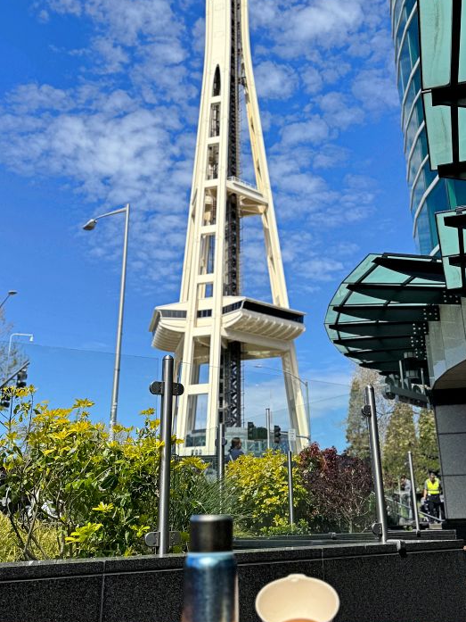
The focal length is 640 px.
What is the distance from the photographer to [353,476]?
25.4ft

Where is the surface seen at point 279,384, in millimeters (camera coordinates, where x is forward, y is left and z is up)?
(9207, -662, -1016)

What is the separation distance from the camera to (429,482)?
21.3 metres

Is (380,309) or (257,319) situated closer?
(380,309)

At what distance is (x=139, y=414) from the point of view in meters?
6.34

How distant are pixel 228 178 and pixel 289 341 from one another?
1040cm

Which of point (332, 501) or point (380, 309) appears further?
point (380, 309)

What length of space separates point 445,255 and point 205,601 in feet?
26.2

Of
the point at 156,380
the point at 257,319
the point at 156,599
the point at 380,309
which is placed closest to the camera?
the point at 156,599

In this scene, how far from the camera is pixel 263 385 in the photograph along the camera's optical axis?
9183mm

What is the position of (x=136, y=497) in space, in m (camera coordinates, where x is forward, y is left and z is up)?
(5.67, 0.80, -1.55)

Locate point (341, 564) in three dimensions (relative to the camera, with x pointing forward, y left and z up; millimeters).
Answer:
(4937, -811, -1856)

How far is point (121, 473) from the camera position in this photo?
5604 millimetres

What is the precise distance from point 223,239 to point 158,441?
96.4ft

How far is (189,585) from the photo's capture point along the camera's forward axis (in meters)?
1.15

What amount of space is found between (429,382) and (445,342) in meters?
3.02

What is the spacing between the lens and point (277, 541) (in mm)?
7585

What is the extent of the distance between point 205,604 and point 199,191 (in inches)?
1383

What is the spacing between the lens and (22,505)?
5.41 metres

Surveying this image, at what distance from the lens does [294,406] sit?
9.22 meters

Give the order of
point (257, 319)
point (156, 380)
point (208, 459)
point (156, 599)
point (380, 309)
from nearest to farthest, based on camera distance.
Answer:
point (156, 599) → point (156, 380) → point (208, 459) → point (380, 309) → point (257, 319)

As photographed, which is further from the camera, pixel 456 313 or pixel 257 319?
pixel 257 319

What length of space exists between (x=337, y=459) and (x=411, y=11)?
1189 cm
